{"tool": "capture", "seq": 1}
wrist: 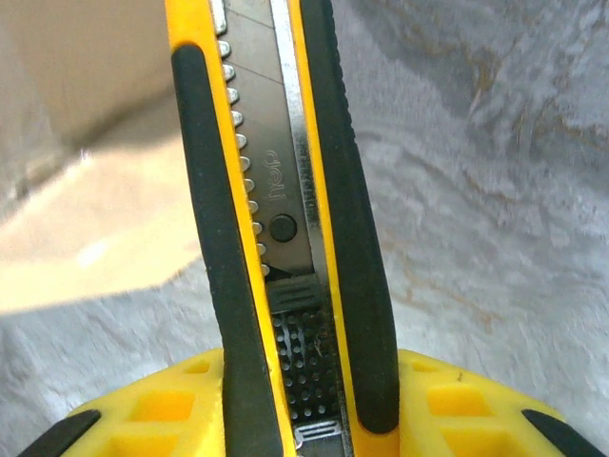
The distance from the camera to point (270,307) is 0.076m.
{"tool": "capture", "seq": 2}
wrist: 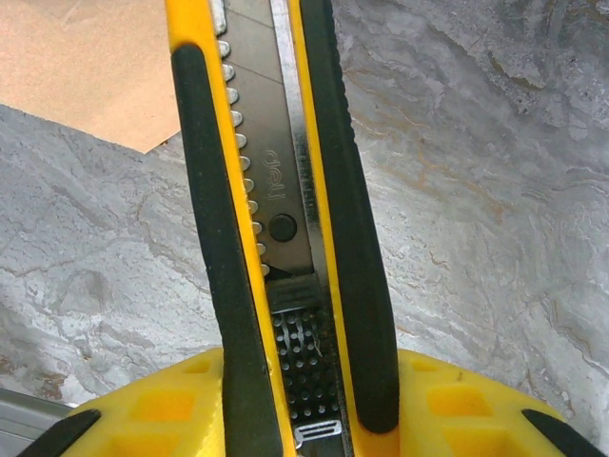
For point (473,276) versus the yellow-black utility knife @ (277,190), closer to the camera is the yellow-black utility knife @ (277,190).
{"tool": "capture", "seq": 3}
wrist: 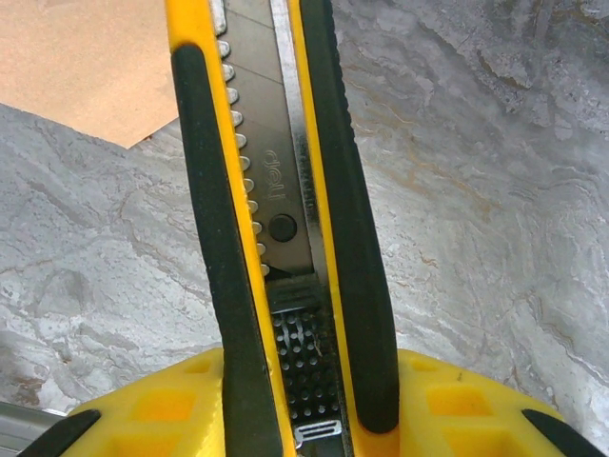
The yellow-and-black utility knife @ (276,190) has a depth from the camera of 0.077m.
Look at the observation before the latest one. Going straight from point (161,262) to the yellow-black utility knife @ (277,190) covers 0.181m.
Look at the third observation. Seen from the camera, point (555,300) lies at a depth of 0.234m.
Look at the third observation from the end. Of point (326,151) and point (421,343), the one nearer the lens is point (326,151).
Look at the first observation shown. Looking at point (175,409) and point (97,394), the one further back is point (97,394).
